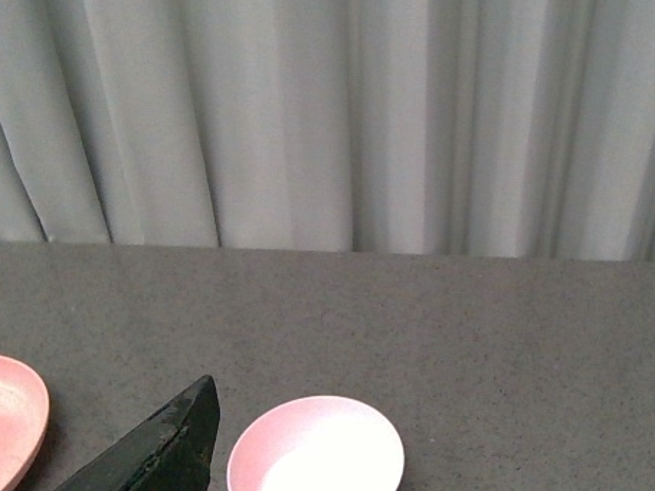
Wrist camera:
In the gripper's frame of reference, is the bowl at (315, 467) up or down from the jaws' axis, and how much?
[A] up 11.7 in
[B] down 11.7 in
B
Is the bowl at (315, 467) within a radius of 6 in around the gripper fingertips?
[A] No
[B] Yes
A
